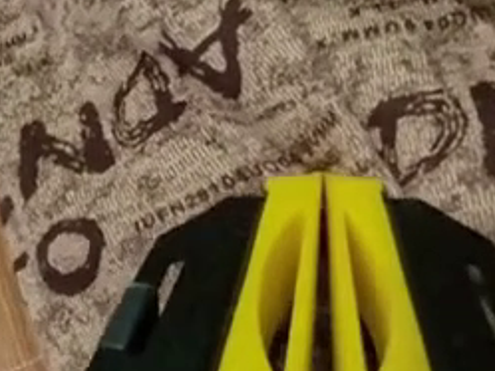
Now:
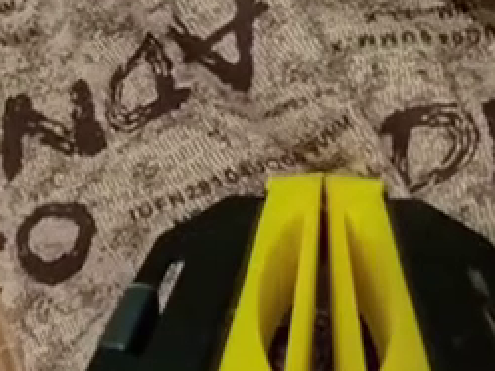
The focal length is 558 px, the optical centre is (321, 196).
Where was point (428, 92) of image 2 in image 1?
[411, 80]
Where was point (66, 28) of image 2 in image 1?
[71, 54]
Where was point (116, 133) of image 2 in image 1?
[122, 150]
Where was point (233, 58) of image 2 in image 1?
[221, 66]
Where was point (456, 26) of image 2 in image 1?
[441, 12]
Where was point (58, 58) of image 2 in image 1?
[67, 83]
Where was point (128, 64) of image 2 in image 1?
[128, 82]
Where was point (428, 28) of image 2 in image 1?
[412, 17]
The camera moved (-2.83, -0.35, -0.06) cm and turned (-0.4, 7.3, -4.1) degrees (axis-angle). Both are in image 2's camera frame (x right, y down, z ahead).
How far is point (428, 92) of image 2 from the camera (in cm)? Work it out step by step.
Same point in image 1: (411, 80)
Lens distortion: small
Without the rotation = (411, 80) rotated by (0.4, -7.3, 4.1) degrees = (347, 82)
Shift in x = 347 - 428 = -81 px
Pixels from centre = 347 - 321 = 26 px
Depth = (focal length * move right - pixels from centre * move ahead) / shift = (558 * (-2.83) - 26 * (-0.06)) / (-81) = (-1579.14 - (-1.56)) / (-81) = -1577.58 / (-81) = 19.5 cm
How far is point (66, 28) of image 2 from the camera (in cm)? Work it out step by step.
Same point in image 1: (71, 54)
Lens distortion: too large to triangulate
Estimated depth: about 22.3 cm
